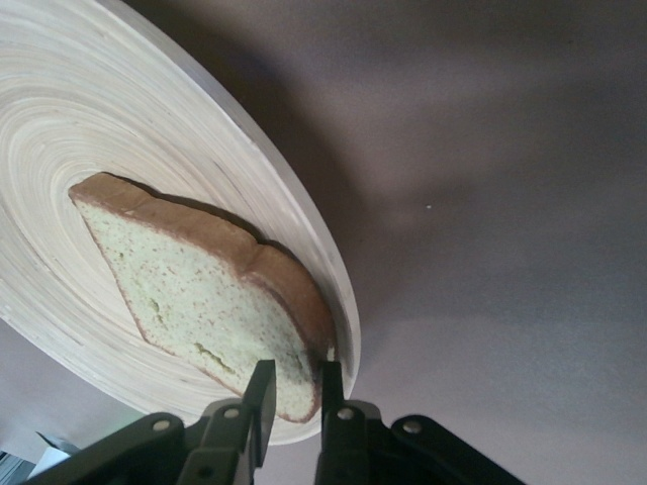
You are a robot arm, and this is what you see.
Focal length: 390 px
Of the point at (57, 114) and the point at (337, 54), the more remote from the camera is the point at (57, 114).
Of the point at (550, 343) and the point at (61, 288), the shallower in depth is the point at (550, 343).
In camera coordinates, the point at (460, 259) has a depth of 17 cm.
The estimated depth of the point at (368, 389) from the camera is 25 cm.
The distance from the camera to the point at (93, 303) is 28 cm.
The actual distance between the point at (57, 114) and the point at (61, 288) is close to 15 cm.
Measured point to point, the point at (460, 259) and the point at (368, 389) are 12 cm apart.
